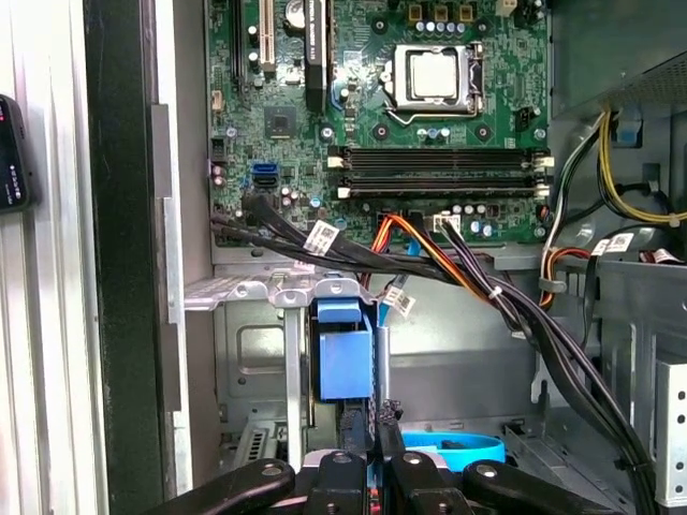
<question>Looking at this photo, what's the depth of the metal cage at column 246, row 289 in inches? Return JSON.</question>
<answer>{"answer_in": 6.4}</answer>
<question>Answer this for the image: the surface at column 244, row 461 closer to the camera than the disk at column 344, row 349? Return JSON.</question>
<answer>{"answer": false}</answer>
<question>The surface at column 470, row 428 is how far from the camera in inches? Return JSON.</question>
<answer>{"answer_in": 13.3}</answer>
<question>Quick check: how far is the metal cage at column 246, row 289 from the disk at column 344, row 349 in inches? Return JSON.</question>
<answer>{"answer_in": 1.8}</answer>
